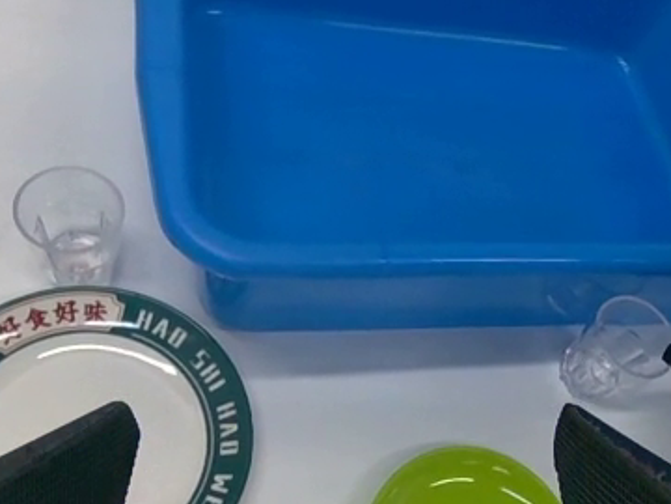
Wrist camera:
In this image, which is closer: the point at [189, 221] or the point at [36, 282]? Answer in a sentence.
The point at [189, 221] is closer to the camera.

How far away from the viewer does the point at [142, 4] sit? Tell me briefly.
Depth: 45.5cm.

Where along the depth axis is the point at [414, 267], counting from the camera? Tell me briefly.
Approximately 39.8cm.

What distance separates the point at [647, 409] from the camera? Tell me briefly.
Approximately 54.8cm.

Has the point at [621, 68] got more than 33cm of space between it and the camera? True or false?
true

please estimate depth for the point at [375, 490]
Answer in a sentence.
I'd say 46.9cm.

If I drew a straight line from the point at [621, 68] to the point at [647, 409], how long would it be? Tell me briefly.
Somewhere around 37.5cm.

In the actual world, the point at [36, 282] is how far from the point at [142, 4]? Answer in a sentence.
The distance is about 19.1cm.

